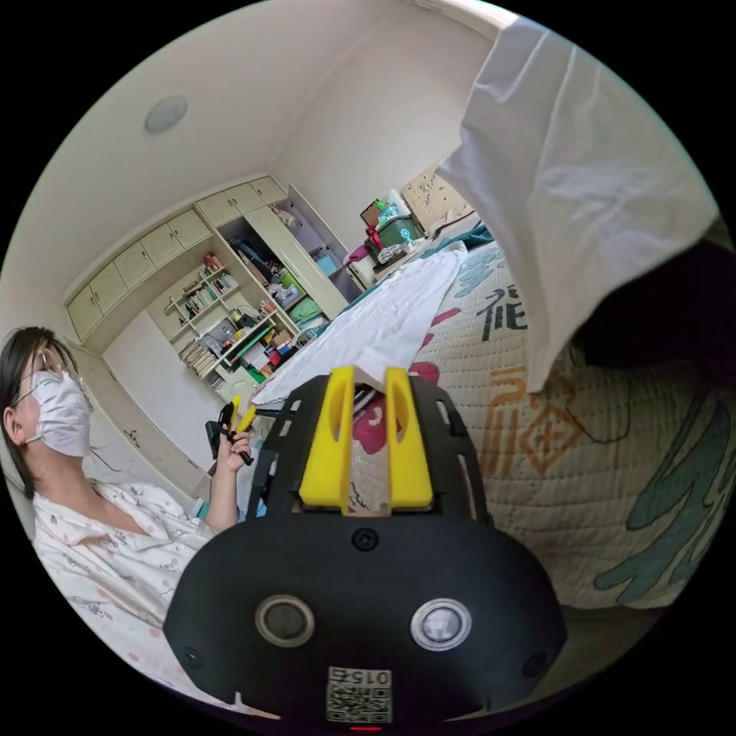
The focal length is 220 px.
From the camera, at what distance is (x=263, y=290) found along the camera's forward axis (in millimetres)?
3975

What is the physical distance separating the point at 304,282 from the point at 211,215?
2.598m

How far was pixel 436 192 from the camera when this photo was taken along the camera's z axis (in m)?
2.530

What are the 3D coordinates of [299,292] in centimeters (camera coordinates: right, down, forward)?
(-151.0, -188.3, 450.3)

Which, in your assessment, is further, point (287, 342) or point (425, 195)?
point (287, 342)

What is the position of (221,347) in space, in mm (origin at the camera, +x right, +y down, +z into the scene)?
(-3043, -604, 3905)

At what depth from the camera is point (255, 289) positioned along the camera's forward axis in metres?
4.051

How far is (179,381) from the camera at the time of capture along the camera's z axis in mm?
3772

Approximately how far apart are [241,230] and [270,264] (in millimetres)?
1089

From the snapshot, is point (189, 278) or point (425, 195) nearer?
point (425, 195)

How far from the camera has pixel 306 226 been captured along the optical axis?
14.433ft

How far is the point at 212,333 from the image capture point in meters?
3.951

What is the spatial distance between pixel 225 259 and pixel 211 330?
1586 mm

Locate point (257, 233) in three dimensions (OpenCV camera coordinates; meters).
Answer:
(-2.315, -3.041, 3.671)

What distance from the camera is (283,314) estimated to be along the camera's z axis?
14.249 ft

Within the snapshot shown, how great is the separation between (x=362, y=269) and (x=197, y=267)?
3.881 m

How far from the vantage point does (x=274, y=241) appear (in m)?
3.929

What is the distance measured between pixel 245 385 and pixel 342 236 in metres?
3.812

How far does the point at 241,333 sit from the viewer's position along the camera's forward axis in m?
4.102

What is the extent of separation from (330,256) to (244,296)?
7.476 feet

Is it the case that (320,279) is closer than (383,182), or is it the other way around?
(383,182)
